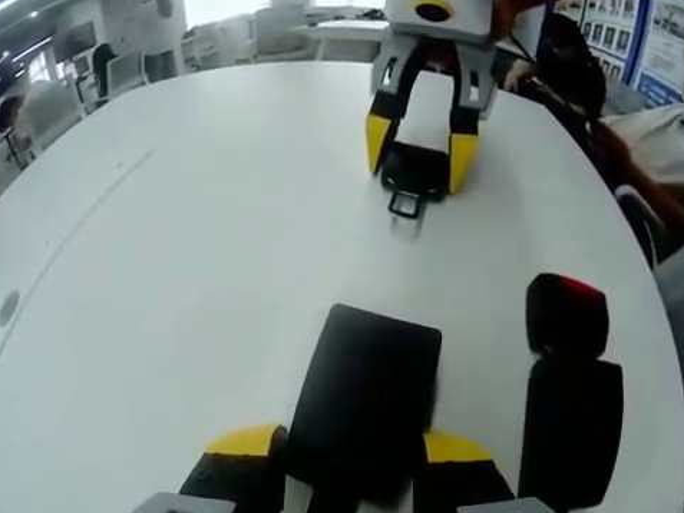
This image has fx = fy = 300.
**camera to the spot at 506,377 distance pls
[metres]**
0.135 metres

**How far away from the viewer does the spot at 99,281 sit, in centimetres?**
17.6 centimetres

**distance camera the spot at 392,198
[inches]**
8.7 inches

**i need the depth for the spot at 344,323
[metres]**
0.120 metres

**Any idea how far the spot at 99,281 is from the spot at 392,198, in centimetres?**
23.1 centimetres

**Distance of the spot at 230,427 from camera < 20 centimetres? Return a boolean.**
true

